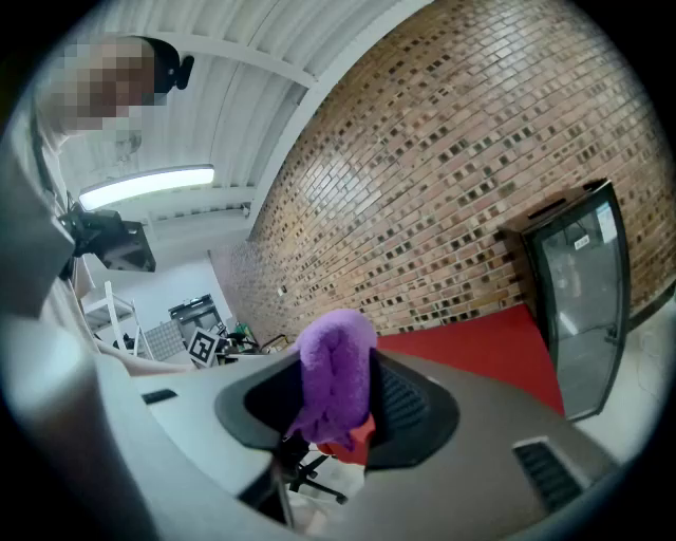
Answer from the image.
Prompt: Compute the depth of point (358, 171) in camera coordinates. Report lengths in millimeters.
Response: In camera coordinates, point (358, 171) has a depth of 967 mm.

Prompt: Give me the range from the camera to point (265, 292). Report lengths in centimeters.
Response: Point (265, 292) appears at a camera distance of 255.7 cm.

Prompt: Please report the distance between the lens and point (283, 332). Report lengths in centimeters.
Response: From the lens, point (283, 332) is about 258.6 cm away.

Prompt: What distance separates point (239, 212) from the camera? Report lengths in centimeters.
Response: In this image, the depth of point (239, 212) is roughly 219.8 cm.

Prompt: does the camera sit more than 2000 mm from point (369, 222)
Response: No

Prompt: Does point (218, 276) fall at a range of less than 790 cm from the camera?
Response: Yes

